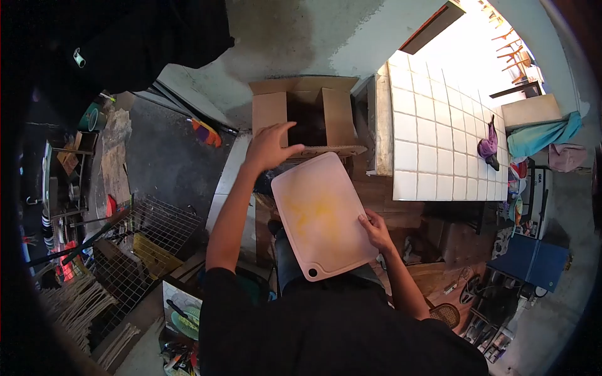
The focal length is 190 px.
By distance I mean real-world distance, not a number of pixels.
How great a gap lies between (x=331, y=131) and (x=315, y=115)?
0.23 metres

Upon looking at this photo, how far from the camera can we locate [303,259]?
21.86 inches

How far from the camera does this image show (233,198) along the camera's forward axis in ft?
1.23

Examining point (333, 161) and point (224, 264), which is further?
point (333, 161)

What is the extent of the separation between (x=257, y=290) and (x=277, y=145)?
0.93m

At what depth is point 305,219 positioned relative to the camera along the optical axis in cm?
56.8

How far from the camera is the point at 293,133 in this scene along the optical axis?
0.81 m

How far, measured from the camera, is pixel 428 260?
1.34 meters

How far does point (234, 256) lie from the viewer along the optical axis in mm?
364

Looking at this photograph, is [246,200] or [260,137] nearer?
[246,200]

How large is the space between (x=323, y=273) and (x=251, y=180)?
33.8 cm

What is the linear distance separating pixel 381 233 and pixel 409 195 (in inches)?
5.28

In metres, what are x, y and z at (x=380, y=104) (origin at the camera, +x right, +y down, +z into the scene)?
(0.188, -0.237, 0.482)

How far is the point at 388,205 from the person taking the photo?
1.46m

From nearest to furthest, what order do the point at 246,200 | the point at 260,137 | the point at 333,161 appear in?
1. the point at 246,200
2. the point at 260,137
3. the point at 333,161

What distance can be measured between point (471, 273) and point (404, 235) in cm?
158.0

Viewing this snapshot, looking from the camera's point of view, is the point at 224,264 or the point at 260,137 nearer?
the point at 224,264

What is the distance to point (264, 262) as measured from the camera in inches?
55.33

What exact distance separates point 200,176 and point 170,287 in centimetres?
92.7

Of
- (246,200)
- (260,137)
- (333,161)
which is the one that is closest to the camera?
(246,200)

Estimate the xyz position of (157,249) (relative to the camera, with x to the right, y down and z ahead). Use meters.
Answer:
(-0.983, 0.376, 0.871)

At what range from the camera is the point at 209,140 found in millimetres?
1273

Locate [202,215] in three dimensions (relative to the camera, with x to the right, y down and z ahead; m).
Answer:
(-0.850, 0.199, 1.287)
